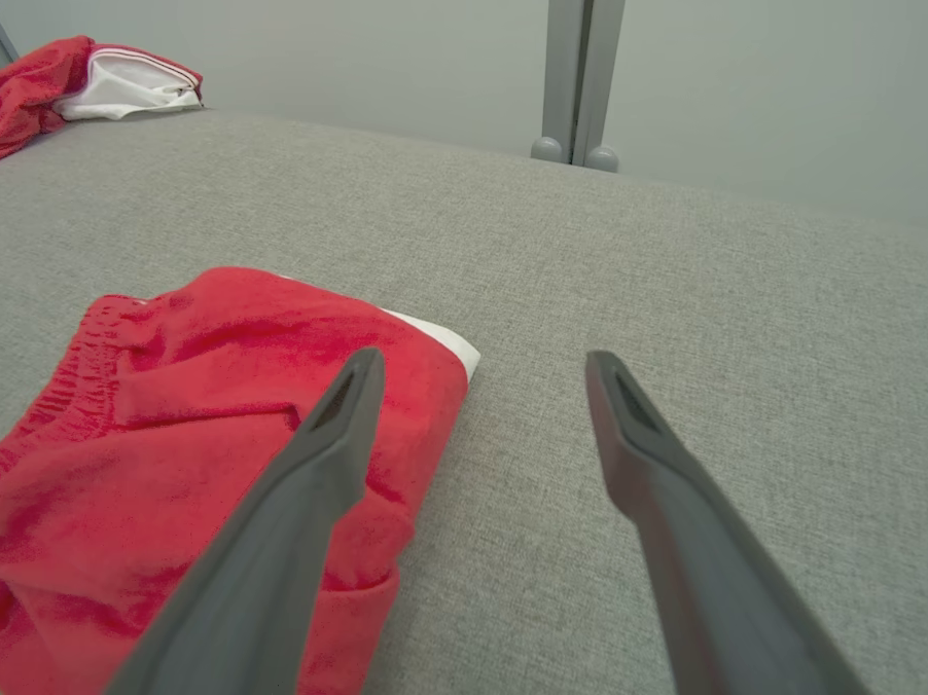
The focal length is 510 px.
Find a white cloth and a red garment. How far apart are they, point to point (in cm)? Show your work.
White cloth: pixel (134, 81), depth ≈ 45.0 cm
Red garment: pixel (75, 513), depth ≈ 13.7 cm
Gap in the image plane ≈ 33.2 cm
Depth gap = 45.0 - 13.7 = 31.3 cm
Straight-line distance = sqrt(gap in the image plane^2 + depth gap^2) = sqrt(33.2^2 + 31.3^2) = 45.6 cm
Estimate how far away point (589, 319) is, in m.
0.24
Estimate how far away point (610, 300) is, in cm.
25.3
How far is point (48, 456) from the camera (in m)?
0.14
